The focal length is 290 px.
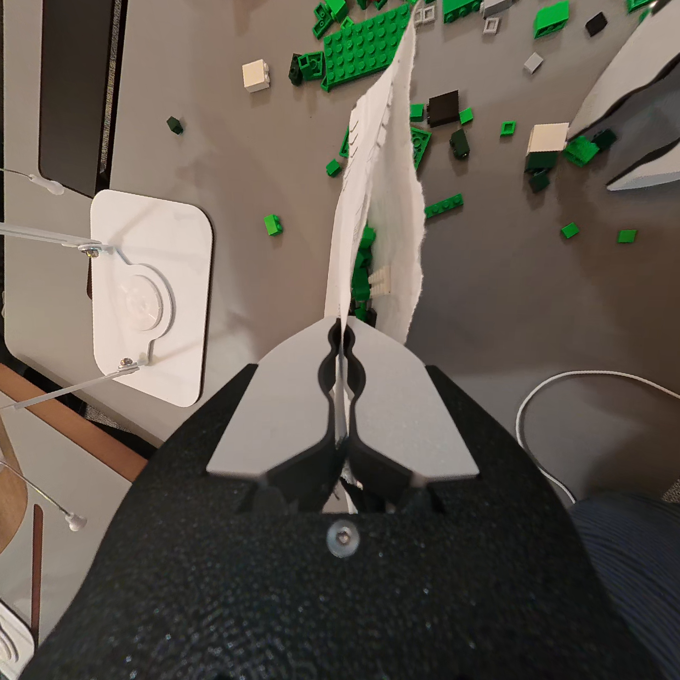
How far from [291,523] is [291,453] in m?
0.018

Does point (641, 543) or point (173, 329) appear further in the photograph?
point (173, 329)

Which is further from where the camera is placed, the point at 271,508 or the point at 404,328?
the point at 404,328

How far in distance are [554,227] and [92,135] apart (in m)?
0.455

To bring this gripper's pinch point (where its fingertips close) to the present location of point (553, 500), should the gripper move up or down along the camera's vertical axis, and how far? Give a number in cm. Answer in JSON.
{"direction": "down", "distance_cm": 4.3}

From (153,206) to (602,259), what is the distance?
0.400m

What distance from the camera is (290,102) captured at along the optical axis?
241 mm

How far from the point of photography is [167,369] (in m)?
0.338

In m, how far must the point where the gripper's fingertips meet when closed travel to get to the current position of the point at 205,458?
0.092

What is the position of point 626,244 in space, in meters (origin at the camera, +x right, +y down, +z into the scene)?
(0.193, -0.064, 0.192)

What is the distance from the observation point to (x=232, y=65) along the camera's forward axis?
0.818ft

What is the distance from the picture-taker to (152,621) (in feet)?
0.133

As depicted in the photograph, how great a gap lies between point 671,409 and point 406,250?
0.239m

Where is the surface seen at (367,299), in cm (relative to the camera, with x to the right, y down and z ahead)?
(2.1, -3.1, 22.0)

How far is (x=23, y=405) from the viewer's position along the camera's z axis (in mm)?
228

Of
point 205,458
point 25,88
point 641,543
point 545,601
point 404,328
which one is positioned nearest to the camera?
point 545,601

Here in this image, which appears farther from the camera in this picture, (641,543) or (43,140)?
(43,140)

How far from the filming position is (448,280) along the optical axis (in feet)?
0.756

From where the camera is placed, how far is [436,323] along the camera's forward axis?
24.0 centimetres

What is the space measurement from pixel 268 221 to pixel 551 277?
233 mm

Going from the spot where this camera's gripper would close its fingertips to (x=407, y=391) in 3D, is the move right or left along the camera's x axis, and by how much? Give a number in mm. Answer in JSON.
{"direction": "right", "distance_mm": 20}

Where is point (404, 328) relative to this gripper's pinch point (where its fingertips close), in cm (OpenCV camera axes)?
(2.8, 0.4, -1.9)

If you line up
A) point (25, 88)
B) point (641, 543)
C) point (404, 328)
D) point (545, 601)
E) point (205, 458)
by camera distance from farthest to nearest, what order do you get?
1. point (25, 88)
2. point (641, 543)
3. point (404, 328)
4. point (205, 458)
5. point (545, 601)

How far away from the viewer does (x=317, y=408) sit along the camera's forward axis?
80 millimetres

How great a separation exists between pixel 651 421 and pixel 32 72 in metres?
0.677

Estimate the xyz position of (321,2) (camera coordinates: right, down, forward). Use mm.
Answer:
(-14, -259, 219)

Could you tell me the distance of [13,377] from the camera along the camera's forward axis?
0.403m
